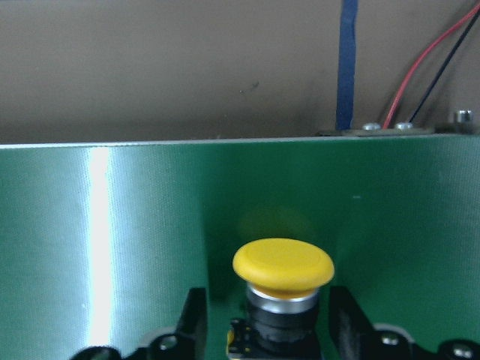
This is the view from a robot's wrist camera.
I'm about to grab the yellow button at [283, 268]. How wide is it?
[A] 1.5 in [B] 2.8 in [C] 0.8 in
[A]

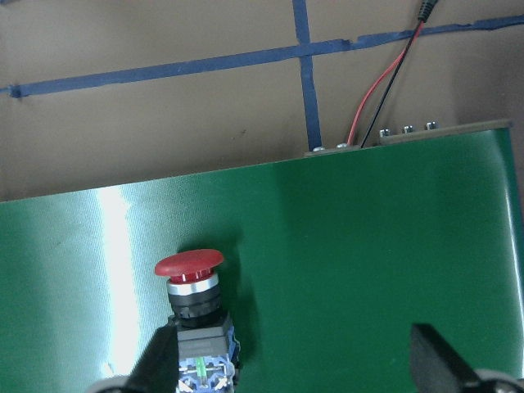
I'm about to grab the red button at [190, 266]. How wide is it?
0.7 in

